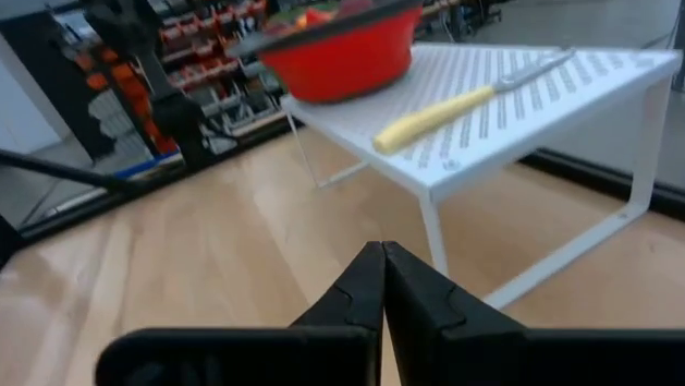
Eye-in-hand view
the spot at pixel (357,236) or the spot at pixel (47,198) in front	the spot at pixel (357,236)
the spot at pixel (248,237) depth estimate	46.0 cm
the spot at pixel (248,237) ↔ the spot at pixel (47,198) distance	398.9 cm
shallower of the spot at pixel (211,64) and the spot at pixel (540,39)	the spot at pixel (211,64)
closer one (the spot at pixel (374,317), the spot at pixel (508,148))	the spot at pixel (374,317)
